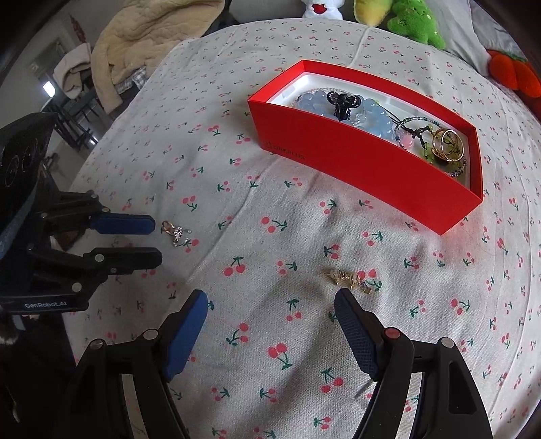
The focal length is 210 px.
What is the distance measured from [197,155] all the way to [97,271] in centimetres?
14.3

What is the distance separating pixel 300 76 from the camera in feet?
0.51

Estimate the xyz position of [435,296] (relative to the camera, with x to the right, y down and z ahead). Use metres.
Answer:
(0.113, 0.041, 0.106)

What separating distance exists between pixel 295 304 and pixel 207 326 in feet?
0.20

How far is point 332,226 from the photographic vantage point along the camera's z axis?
14.1cm

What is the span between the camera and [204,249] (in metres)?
0.15

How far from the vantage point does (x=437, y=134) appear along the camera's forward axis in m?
0.11

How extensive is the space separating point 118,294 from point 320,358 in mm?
173

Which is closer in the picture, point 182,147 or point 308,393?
point 308,393

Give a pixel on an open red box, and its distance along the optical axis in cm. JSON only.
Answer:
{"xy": [354, 169], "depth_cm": 13.4}

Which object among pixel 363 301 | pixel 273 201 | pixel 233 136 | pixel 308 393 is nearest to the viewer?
pixel 308 393

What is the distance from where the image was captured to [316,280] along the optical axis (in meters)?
0.13

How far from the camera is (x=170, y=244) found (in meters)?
0.16

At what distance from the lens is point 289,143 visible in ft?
0.50

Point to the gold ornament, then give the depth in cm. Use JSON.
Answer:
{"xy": [348, 279], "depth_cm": 12.7}

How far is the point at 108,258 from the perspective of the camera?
3.89 inches

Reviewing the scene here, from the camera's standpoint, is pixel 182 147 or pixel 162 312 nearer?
pixel 162 312

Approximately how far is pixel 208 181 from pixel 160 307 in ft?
0.37

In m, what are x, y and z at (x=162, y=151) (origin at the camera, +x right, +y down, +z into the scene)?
(-0.128, -0.101, 0.205)
